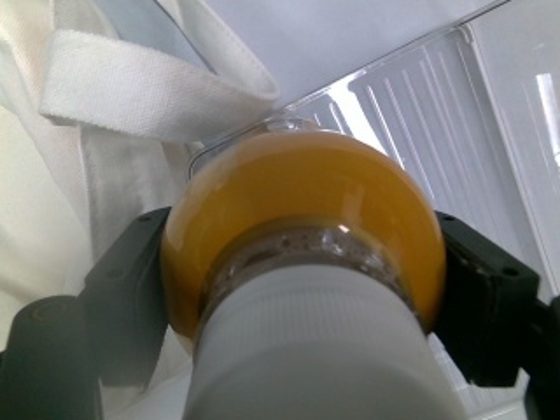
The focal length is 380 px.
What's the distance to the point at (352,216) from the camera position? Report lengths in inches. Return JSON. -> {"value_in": 3.0}
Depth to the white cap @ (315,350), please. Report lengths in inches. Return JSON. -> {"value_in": 2.0}
